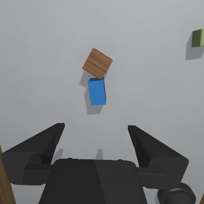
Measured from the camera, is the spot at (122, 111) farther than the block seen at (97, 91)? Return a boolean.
true

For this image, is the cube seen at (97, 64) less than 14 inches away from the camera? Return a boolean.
true

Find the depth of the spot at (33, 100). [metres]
0.296 metres or so.

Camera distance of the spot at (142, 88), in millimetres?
The spot at (142, 88) sits about 275 millimetres away.

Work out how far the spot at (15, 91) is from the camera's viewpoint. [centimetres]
Looks like 29.1 centimetres.

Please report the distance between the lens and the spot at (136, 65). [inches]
I'd estimate 10.2 inches.

